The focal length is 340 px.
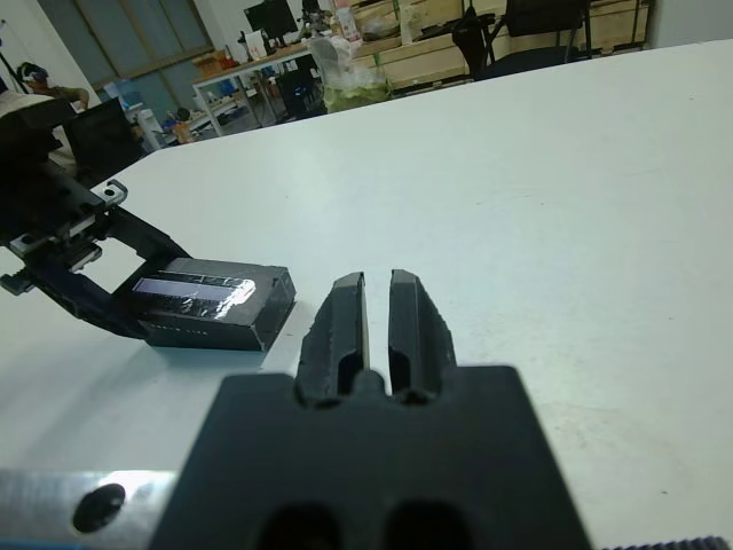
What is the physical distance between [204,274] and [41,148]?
130 mm

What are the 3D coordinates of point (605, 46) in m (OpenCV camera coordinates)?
(1.431, -1.562, 2.098)

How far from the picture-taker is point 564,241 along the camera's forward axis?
22.9 centimetres

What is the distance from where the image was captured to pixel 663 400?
5.51 inches

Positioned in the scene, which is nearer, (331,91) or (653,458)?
(653,458)

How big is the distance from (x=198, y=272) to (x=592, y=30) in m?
2.839

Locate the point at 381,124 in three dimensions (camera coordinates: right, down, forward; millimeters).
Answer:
(5, -268, 537)

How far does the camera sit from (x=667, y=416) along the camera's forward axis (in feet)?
0.443

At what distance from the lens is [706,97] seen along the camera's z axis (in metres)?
0.331

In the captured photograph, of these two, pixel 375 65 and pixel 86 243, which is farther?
pixel 375 65

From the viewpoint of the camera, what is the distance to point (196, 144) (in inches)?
31.17

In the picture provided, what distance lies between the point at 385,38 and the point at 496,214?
9.687 feet

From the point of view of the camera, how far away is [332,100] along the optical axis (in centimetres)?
242.1

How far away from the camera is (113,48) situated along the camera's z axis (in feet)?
11.430

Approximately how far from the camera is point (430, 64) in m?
2.342

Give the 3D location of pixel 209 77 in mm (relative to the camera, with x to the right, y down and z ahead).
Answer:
(-1557, -1990, 3100)

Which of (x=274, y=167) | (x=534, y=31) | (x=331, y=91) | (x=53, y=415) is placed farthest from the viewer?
(x=331, y=91)

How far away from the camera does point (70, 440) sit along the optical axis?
0.206m

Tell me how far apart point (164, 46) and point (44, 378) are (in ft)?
16.896

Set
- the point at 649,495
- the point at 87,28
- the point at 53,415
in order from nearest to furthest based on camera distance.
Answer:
1. the point at 649,495
2. the point at 53,415
3. the point at 87,28

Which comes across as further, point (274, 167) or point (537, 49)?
point (537, 49)

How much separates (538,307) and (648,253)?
77 millimetres

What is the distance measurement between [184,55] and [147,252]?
524.1 centimetres
